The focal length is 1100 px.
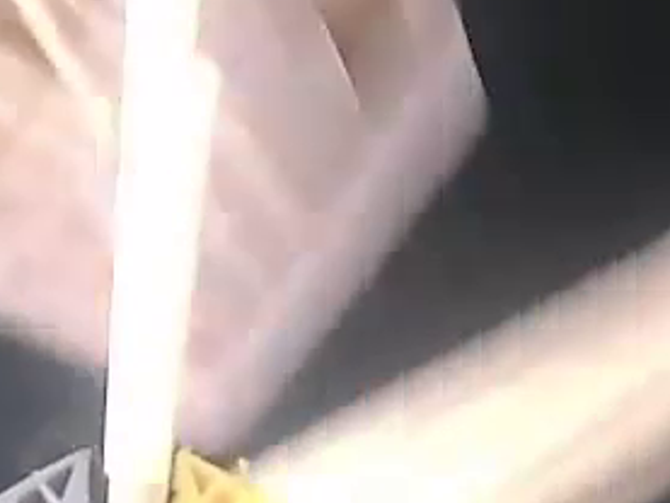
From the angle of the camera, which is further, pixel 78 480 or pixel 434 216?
pixel 434 216

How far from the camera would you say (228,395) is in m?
0.34

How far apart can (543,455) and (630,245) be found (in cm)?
6.7

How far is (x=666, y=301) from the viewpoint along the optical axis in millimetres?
326

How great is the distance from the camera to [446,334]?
0.34m

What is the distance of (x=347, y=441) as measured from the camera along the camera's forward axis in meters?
0.33

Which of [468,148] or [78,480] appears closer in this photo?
[78,480]

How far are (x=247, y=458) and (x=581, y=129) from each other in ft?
0.47

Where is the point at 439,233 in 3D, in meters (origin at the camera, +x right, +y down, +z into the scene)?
(0.032, -0.006, 0.348)

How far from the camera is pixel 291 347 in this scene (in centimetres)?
34.5

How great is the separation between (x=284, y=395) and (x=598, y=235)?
10.6 centimetres

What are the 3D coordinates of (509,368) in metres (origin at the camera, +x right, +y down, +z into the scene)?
(0.051, 0.035, 0.329)

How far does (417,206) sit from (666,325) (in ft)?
0.27

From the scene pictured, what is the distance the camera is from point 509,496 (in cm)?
31.7

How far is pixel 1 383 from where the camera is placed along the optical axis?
0.36 meters

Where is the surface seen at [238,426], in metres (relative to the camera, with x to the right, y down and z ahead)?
(-0.030, 0.055, 0.342)

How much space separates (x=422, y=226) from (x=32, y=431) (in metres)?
0.14

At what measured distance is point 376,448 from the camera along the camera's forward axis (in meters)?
0.33

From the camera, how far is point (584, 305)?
1.086 ft

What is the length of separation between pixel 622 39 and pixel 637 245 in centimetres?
6.7
